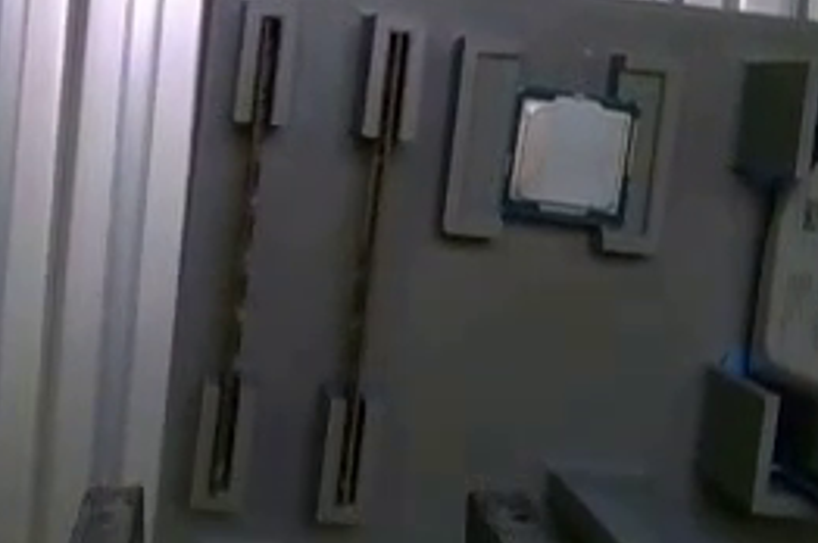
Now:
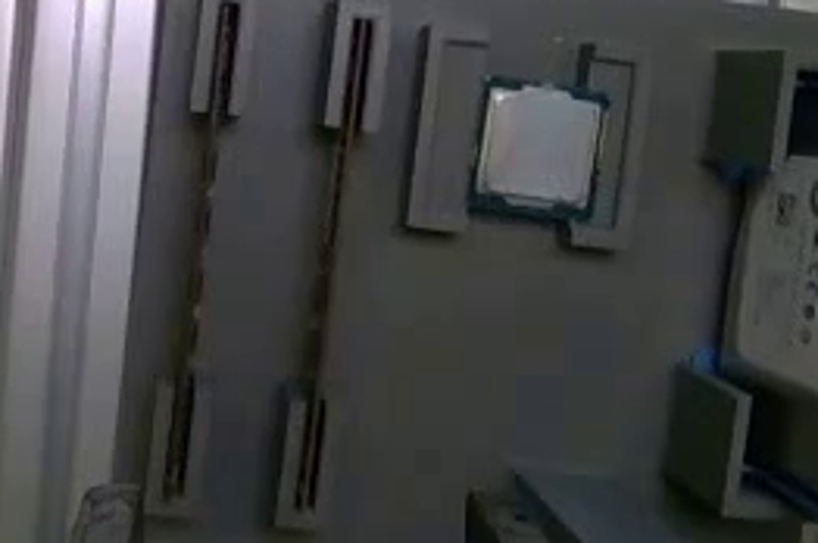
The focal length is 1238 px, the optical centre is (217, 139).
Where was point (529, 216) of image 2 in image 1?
[562, 223]
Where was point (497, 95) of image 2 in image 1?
[530, 105]
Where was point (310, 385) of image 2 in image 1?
[350, 386]
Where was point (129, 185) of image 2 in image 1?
[176, 193]
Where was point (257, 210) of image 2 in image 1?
[299, 217]
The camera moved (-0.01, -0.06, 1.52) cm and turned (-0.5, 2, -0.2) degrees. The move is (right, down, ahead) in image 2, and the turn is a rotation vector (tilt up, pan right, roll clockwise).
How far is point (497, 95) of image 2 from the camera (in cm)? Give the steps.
Match in image 1: (530, 105)
Lens distortion: small
Without the rotation = (530, 105) rotated by (0.5, -2, 0.2) degrees = (485, 96)
Parallax in x = 485 - 497 = -12 px
Pixels from centre = 485 - 217 = 268 px
Depth = (focal length * move right - pixels from centre * move ahead) / parallax = (1238 * (-0.01) - 268 * 1.52) / (-12) = (-12.38 - 407.36) / (-12) = -419.74 / (-12) = 35.0 cm
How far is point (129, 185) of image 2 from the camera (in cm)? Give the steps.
Match in image 1: (176, 193)
Lens distortion: small
Without the rotation = (176, 193) rotated by (0.5, -2, 0.2) degrees = (133, 182)
Parallax in x = 133 - 129 = 4 px, too small to triangulate
Estimated depth ~ 35.6 cm
